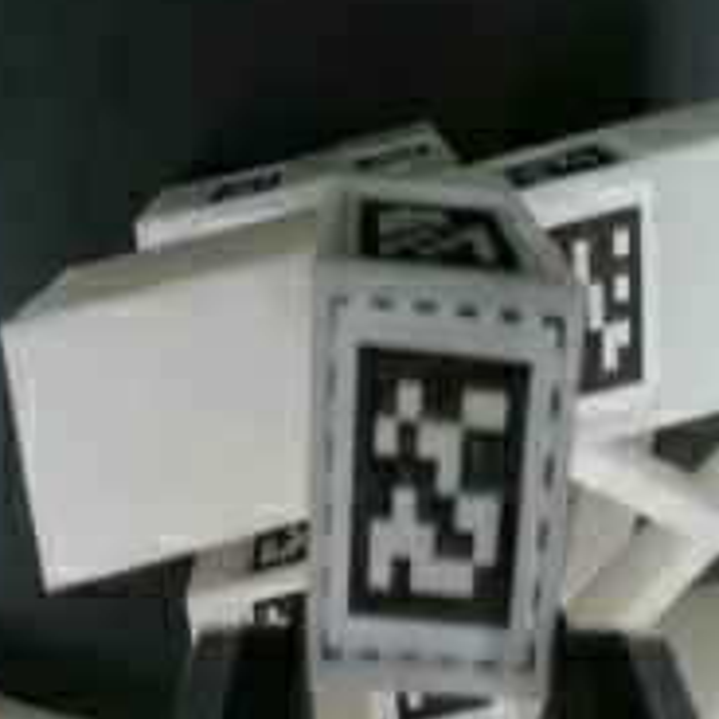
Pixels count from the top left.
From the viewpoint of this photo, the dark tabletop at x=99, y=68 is 20.2 cm away.
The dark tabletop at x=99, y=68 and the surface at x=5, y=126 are 3.3 cm apart.
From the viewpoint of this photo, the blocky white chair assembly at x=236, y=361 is 11.1 cm away.
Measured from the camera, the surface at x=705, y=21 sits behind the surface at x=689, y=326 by 8.8 cm.
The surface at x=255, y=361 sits 11.1 cm from the camera.
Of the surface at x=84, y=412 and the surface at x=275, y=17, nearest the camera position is the surface at x=84, y=412.
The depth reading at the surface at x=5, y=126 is 20.5 cm.
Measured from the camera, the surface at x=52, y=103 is 20.3 cm away.
